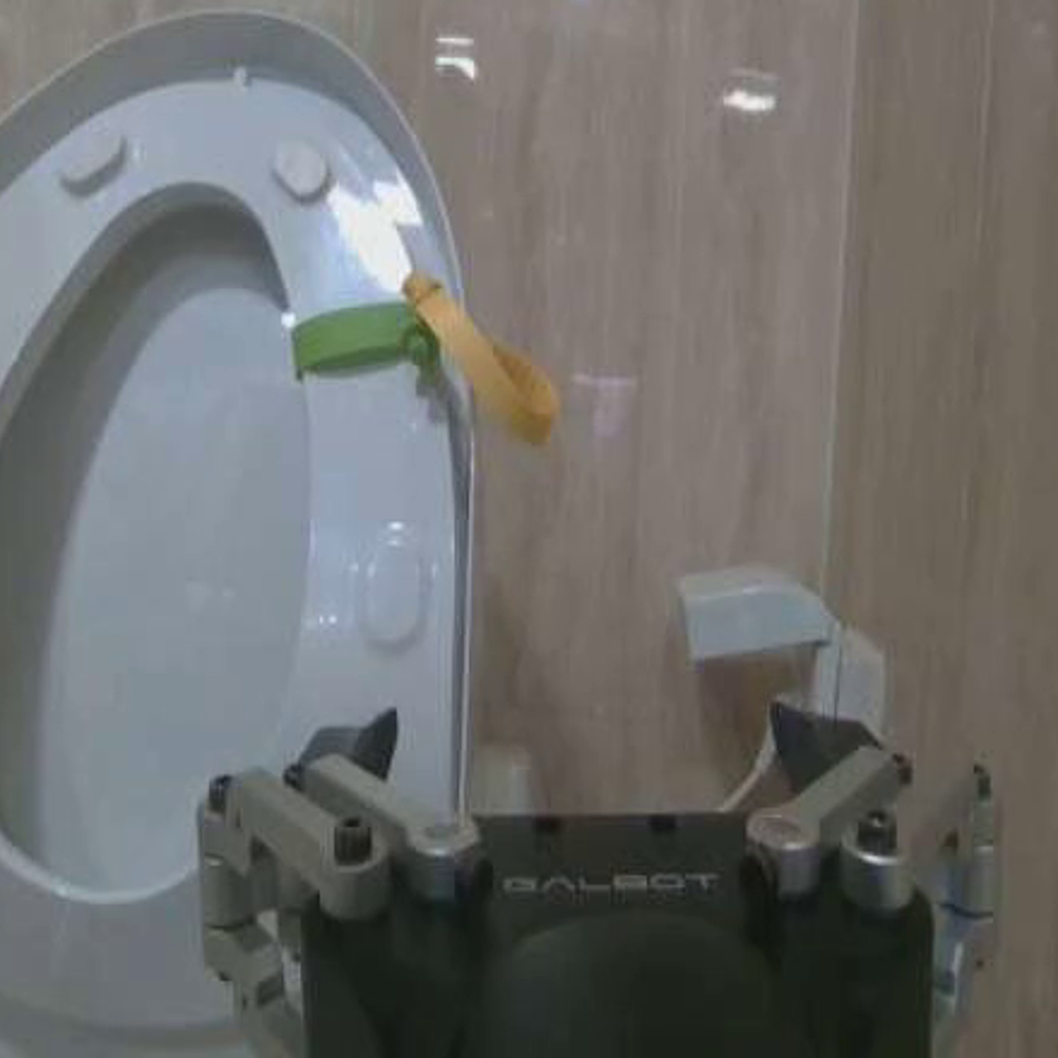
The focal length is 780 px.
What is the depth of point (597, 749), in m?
0.687
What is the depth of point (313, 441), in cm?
39.9
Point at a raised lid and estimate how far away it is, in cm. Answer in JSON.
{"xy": [140, 508], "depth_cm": 46.3}
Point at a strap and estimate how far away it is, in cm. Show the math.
Location: (429, 359)
Endpoints: (291, 335), (438, 344)
Span in the image = sqrt((438 - 291)**2 + (344 - 335)**2) = 147 px
Real span ~ 8.1 cm
Depth = focal length * real span / span in the image = 780 * 8.1 / 147 = 43.0 cm
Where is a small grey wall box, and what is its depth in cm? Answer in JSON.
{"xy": [758, 611], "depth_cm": 56.8}
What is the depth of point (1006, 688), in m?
0.445
